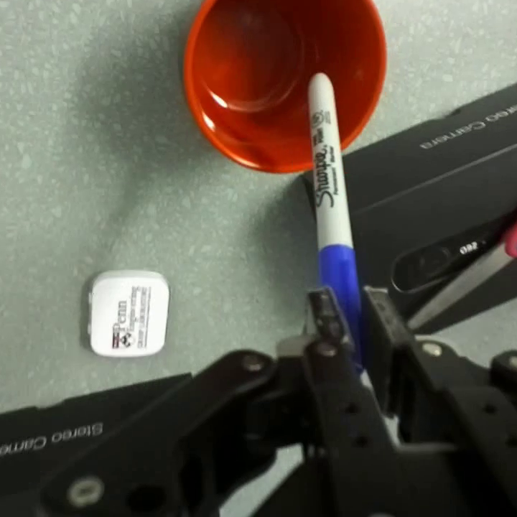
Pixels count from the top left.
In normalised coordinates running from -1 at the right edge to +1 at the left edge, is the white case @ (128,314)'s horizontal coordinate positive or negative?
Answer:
positive
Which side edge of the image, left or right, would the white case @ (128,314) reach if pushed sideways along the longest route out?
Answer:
right
